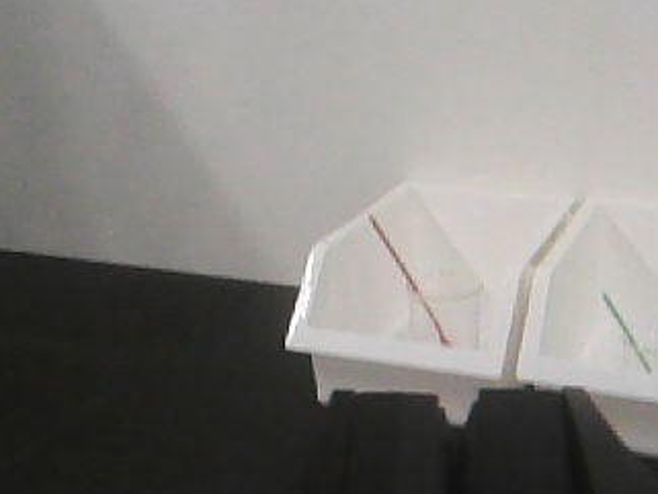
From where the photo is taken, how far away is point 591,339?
728 millimetres

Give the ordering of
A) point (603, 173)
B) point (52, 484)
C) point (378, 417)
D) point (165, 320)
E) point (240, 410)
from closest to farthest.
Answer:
point (378, 417) < point (52, 484) < point (240, 410) < point (603, 173) < point (165, 320)

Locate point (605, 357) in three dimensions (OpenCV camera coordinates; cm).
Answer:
(19.6, 7.9, 70.5)

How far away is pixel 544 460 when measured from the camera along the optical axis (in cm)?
9.6

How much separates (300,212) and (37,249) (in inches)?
11.55

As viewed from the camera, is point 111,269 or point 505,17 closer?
point 505,17

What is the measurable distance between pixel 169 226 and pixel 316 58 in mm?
231

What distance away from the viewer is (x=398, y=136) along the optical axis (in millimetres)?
858

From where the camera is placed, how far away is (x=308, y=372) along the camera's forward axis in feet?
2.557

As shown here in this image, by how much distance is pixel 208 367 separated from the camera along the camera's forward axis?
796 millimetres

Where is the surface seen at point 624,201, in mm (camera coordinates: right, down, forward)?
(237, -36, 795)

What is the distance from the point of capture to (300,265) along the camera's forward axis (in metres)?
0.942

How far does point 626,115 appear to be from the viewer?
771 mm

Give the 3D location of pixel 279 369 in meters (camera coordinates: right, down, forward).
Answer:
(-0.036, 0.093, 0.786)

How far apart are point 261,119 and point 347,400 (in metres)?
0.800

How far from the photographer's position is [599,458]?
0.098m

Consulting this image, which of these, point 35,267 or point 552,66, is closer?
point 552,66

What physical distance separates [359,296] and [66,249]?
0.406 meters

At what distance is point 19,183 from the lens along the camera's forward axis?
1.034 meters

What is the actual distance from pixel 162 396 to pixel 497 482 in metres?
0.682

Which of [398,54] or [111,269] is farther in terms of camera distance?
[111,269]

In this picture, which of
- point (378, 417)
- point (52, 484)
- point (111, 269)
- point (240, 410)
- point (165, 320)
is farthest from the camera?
point (111, 269)

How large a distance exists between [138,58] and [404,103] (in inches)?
10.01
